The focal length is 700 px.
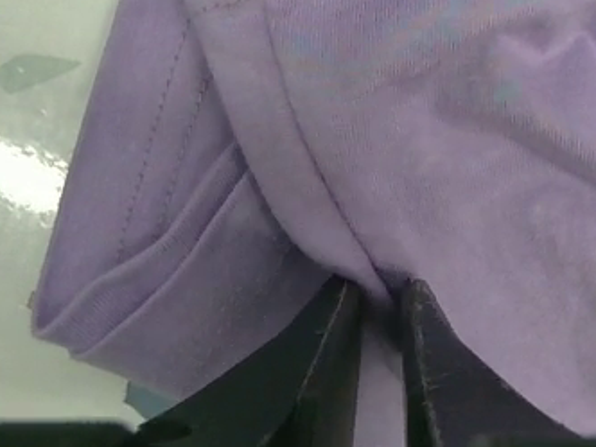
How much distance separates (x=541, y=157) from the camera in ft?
0.443

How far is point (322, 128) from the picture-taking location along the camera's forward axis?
0.128 m

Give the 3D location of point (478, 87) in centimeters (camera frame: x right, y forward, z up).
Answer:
(3.4, 12.8, 2.6)

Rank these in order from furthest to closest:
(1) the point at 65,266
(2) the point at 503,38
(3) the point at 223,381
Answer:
(1) the point at 65,266 → (2) the point at 503,38 → (3) the point at 223,381

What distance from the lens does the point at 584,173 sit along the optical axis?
0.134m

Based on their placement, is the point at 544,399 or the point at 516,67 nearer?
the point at 516,67

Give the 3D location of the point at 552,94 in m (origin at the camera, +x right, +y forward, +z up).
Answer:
(0.049, 0.128, 0.025)

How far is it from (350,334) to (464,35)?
59 millimetres

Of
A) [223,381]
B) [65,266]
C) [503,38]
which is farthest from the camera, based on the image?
[65,266]

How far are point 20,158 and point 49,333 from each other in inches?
1.32

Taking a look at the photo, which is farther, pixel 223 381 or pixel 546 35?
pixel 546 35

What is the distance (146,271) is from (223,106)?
0.113 feet

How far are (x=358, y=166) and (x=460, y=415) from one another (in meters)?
0.064

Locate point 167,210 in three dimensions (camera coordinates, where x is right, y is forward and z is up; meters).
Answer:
(-0.025, 0.143, 0.003)

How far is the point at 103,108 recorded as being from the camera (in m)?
0.138

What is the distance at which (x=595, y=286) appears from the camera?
5.59 inches

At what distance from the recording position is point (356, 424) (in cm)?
15.8

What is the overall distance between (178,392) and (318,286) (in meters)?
0.034

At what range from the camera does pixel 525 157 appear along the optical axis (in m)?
0.136

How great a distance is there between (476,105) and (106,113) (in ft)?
0.230

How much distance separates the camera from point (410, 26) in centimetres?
12.3

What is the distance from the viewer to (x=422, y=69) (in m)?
0.127
